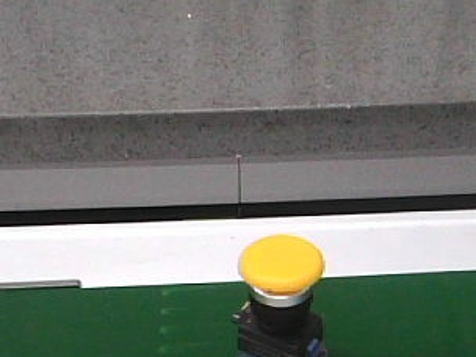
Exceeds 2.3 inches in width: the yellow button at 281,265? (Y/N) N
